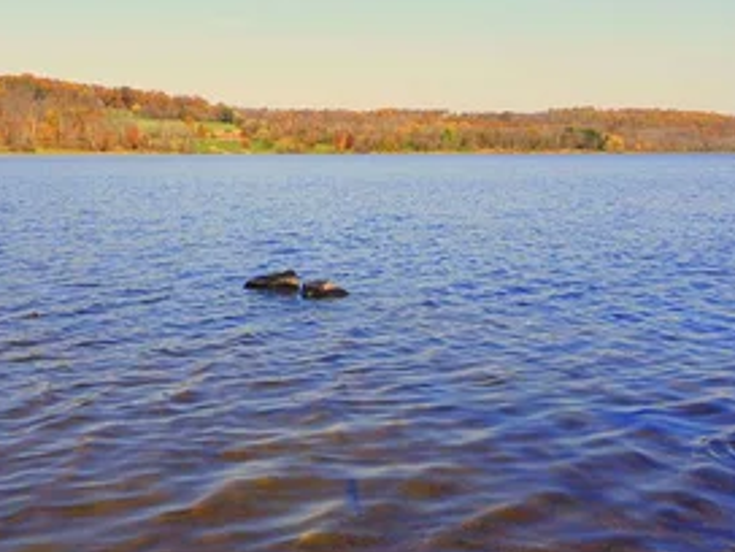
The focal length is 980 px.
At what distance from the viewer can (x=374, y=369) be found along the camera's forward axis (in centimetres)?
1740

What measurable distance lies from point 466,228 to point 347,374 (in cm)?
2893

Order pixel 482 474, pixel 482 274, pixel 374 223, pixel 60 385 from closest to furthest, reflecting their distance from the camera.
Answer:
pixel 482 474 < pixel 60 385 < pixel 482 274 < pixel 374 223

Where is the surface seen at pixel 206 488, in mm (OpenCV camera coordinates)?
(-1721, 2308, 11383)

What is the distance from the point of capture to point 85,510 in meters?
10.8

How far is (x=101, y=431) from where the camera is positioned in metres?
13.7

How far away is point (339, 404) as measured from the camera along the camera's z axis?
1500cm

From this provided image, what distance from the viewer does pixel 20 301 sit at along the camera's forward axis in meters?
24.5

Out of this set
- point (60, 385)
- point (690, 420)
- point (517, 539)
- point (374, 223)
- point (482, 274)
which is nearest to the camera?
point (517, 539)

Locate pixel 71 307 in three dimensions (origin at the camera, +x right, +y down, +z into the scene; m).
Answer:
(-6.72, 0.65, 23.80)

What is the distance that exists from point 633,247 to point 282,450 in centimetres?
2743

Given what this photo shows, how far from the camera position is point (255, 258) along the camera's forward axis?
34.1m

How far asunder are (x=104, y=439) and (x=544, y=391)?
6.57 metres

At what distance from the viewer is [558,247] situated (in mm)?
37468

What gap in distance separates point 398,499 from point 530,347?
8635 mm

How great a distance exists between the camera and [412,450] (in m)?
12.7

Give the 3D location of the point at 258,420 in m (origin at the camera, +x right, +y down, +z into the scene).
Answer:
(-1.46, 1.97, 14.12)

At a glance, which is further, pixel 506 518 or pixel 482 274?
pixel 482 274

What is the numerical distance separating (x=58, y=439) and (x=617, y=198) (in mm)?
61032

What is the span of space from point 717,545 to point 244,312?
1535cm

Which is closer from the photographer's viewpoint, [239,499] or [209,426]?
[239,499]

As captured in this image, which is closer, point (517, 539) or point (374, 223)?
point (517, 539)

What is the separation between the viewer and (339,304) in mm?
24585
